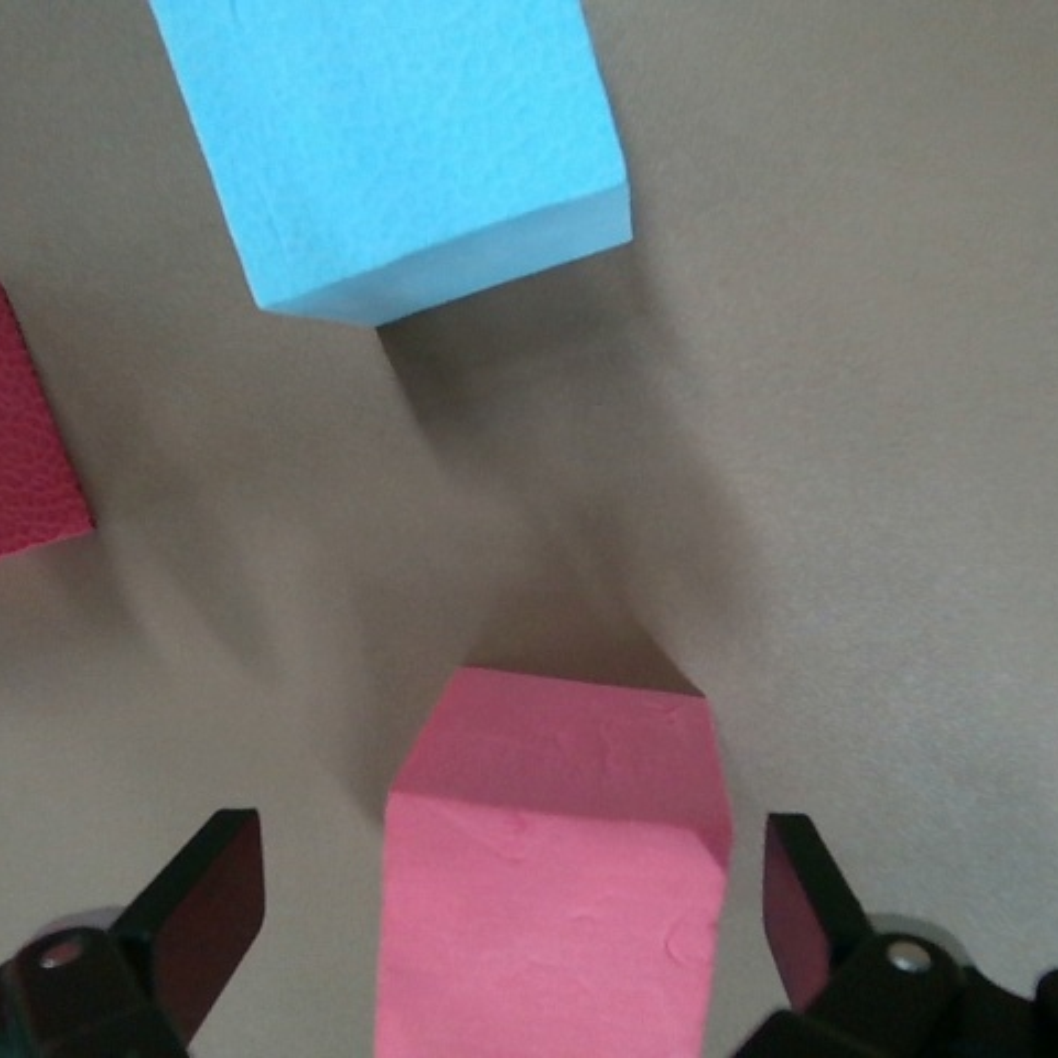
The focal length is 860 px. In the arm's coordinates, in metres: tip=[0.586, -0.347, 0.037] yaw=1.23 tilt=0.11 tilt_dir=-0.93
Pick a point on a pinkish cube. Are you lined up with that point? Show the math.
Pinkish cube: pixel (558, 882)
Going straight down, the gripper lands at: (513, 861)
Gap right in the image: about 0.011 m
Gap up in the image: about 0.008 m (measured parallel to the ground, though from here the point appears below the landing spot)
Image right, in the arm's axes = (cos(yaw), sin(yaw)) = (cos(1.23), sin(1.23)) = (0.334, 0.942)
Image up, in the arm's axes = (-sin(yaw), cos(yaw)) = (-0.942, 0.334)
Move = gap right * image right + gap up * image up = 0.011 * (0.334, 0.942) + 0.008 * (-0.942, 0.334) = (-0.004, 0.013) m
Target = tip + move = (0.586, -0.347) + (-0.004, 0.013) = (0.582, -0.334) m
Distance to move = sqrt((-0.004)^2 + 0.013^2) = 0.014 m
Lined up (within 0.02 m)? 0.014 < 0.02, so yes
